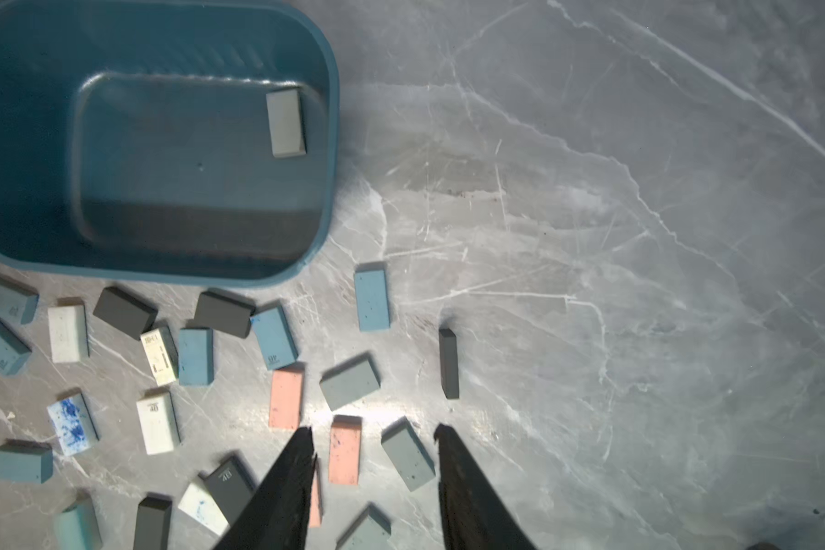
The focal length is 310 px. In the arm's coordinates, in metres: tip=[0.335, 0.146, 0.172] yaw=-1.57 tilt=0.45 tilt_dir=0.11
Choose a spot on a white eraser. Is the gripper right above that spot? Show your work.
White eraser: pixel (282, 101)
Spot straight below the gripper: (388, 330)
Offset right in the image: about -0.081 m
Offset up in the image: about 0.167 m
Image right, in the arm's axes = (cos(yaw), sin(yaw)) = (cos(-1.57), sin(-1.57)) = (0.001, -1.000)
Image up, in the arm's axes = (-sin(yaw), cos(yaw)) = (1.000, 0.001)
Move = offset right * image right + offset up * image up = -0.081 * (0.001, -1.000) + 0.167 * (1.000, 0.001) = (0.167, 0.081) m
Target = tip + move = (0.335, 0.146) + (0.167, 0.081) = (0.502, 0.227) m
Distance to move = sqrt(0.167^2 + 0.081^2) = 0.186 m
Lined up (within 0.02 m)? 0.186 >= 0.02, so no
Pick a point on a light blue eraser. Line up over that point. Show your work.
Light blue eraser: pixel (194, 338)
Spot straight below the gripper: (388, 330)
Offset right in the image: about -0.158 m
Offset up in the image: about -0.007 m
Image right, in the arm's axes = (cos(yaw), sin(yaw)) = (cos(-1.57), sin(-1.57)) = (0.001, -1.000)
Image up, in the arm's axes = (-sin(yaw), cos(yaw)) = (1.000, 0.001)
Move = offset right * image right + offset up * image up = -0.158 * (0.001, -1.000) + (-0.007) * (1.000, 0.001) = (-0.007, 0.158) m
Target = tip + move = (0.335, 0.146) + (-0.007, 0.158) = (0.328, 0.304) m
Distance to move = sqrt((-0.007)^2 + 0.158^2) = 0.158 m
Lined up already (within 0.02 m)? 0.158 >= 0.02, so no
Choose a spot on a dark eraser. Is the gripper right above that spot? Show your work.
Dark eraser: pixel (120, 310)
Spot straight below the gripper: (388, 330)
Offset right in the image: about -0.220 m
Offset up in the image: about 0.014 m
Image right, in the arm's axes = (cos(yaw), sin(yaw)) = (cos(-1.57), sin(-1.57)) = (0.001, -1.000)
Image up, in the arm's axes = (-sin(yaw), cos(yaw)) = (1.000, 0.001)
Move = offset right * image right + offset up * image up = -0.220 * (0.001, -1.000) + 0.014 * (1.000, 0.001) = (0.014, 0.220) m
Target = tip + move = (0.335, 0.146) + (0.014, 0.220) = (0.349, 0.366) m
Distance to move = sqrt(0.014^2 + 0.220^2) = 0.220 m
Lined up (within 0.02 m)? 0.220 >= 0.02, so no
